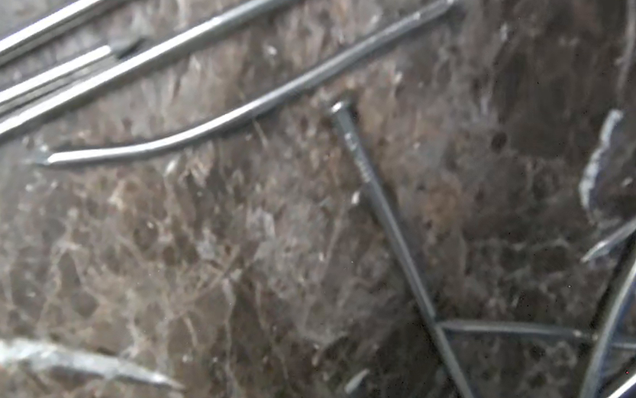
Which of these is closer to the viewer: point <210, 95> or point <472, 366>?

point <210, 95>

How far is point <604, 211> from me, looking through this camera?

4.2 in

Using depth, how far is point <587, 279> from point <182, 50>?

3.5 in

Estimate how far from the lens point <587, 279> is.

4.3 in

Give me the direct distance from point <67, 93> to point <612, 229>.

4.1 in

